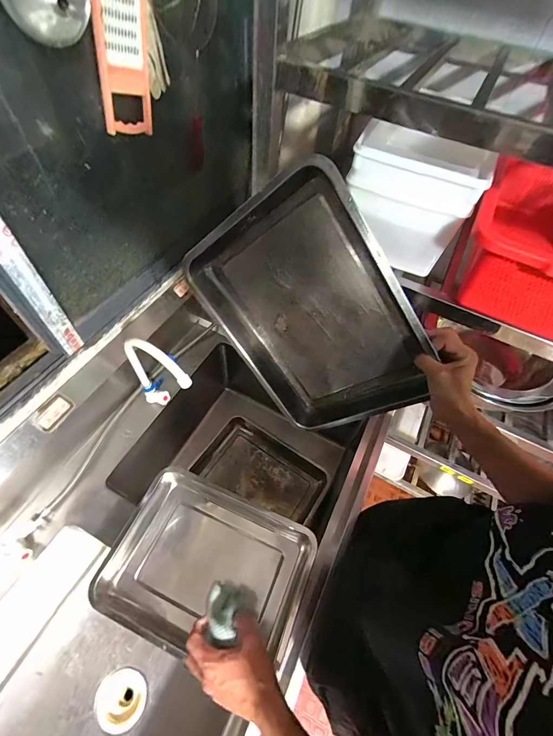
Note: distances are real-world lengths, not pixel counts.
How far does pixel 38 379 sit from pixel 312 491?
2.594ft

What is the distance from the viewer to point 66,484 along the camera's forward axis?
73.9 centimetres

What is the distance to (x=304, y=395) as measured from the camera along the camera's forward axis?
636 mm

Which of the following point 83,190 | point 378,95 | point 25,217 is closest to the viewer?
point 378,95

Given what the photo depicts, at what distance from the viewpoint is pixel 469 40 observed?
33.08 inches

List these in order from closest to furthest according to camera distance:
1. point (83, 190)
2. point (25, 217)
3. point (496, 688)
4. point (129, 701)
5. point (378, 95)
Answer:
point (496, 688) < point (378, 95) < point (25, 217) < point (83, 190) < point (129, 701)

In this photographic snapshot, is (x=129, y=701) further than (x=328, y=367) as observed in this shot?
Yes

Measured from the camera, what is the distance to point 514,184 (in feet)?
2.771

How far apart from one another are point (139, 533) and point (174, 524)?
0.221 ft

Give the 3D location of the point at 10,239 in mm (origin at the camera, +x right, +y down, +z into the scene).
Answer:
(-427, -207, 521)

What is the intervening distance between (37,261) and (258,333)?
1.357ft

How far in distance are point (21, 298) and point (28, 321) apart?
0.086 meters

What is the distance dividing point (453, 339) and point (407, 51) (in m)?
0.800

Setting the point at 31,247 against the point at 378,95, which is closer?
the point at 378,95

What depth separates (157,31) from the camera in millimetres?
572

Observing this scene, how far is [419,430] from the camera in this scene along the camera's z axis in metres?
1.257

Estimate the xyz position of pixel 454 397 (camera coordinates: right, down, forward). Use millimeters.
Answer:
(256, 42, 465)

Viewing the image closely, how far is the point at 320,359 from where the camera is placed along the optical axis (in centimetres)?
59.3

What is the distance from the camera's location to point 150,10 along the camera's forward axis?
1.795ft

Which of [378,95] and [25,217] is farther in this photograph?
[25,217]

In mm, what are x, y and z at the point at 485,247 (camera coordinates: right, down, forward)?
(321, -186, 499)

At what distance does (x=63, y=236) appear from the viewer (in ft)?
2.007

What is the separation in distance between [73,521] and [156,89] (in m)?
0.907
